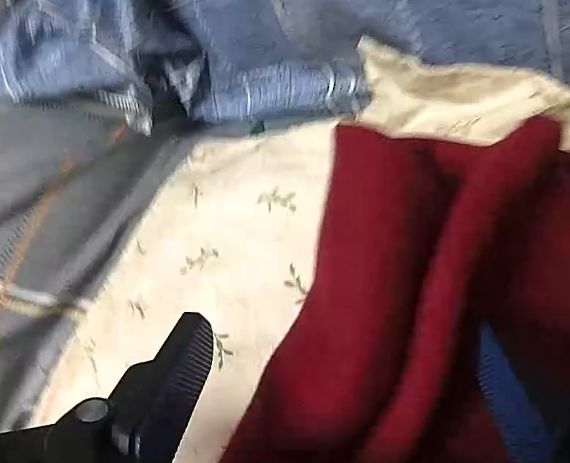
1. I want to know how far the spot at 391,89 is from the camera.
About 21.3 centimeters.
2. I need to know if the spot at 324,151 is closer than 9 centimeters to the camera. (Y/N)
N.
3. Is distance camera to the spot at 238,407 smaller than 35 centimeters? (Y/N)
Y.
